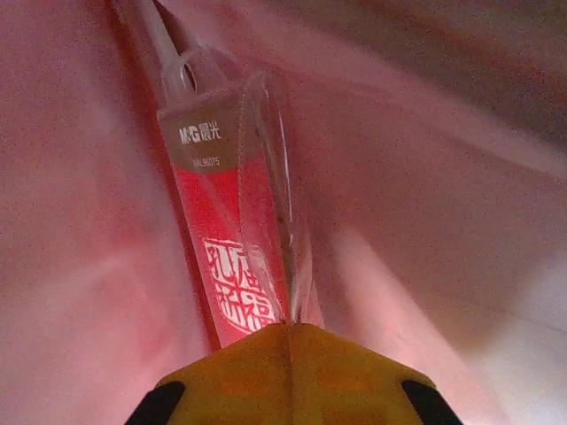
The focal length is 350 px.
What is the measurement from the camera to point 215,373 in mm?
67

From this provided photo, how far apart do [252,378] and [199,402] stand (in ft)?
0.039

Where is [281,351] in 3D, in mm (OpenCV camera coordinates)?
(0, 29, 75)

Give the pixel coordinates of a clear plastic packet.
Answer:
(226, 230)

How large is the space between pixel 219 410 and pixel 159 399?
0.41 inches

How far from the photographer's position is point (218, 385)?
6.3 cm

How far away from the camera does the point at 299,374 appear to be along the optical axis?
2.59 inches

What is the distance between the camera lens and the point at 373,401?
5.8 cm

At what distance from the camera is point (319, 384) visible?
0.206 ft

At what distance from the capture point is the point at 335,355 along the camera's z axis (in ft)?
0.240

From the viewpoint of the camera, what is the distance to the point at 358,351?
0.243ft

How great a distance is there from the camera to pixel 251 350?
0.249 feet

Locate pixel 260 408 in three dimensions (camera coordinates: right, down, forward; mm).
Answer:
(-4, 32, 57)
